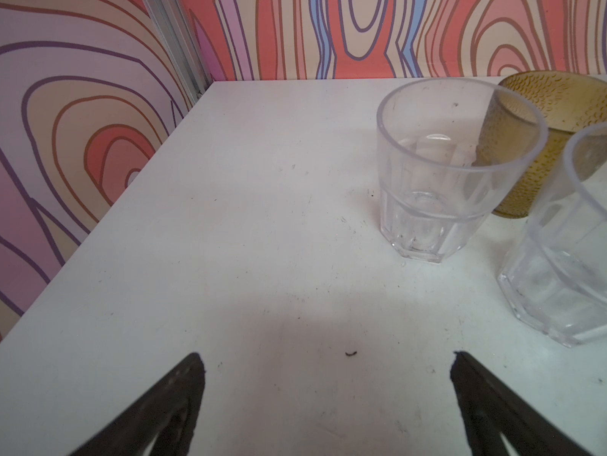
Looking at this photo, what's the depth of the surface at x=201, y=383, in centimetres? Format: JSON -> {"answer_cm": 10.3}
Looking at this photo, what's the depth of the surface at x=479, y=359, in centimetres? Format: JSON -> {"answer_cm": 13.9}
Looking at this photo, what's the depth of the surface at x=559, y=35, in centimetres? Format: JSON -> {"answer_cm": 29.7}
Looking at this photo, what's the depth of the surface at x=599, y=415, in centimetres? Format: JSON -> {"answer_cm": 11.5}
Looking at this photo, what's the depth of the surface at x=59, y=37, in centimetres? Format: JSON -> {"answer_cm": 27.4}
Looking at this photo, what's the depth of the surface at x=55, y=388, in centimetres? Format: JSON -> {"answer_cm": 17.4}
If you measured straight from the surface at x=599, y=415 to the surface at x=55, y=388 with a ruler, what would you get, in centimetres? Format: JSON -> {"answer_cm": 30.6}
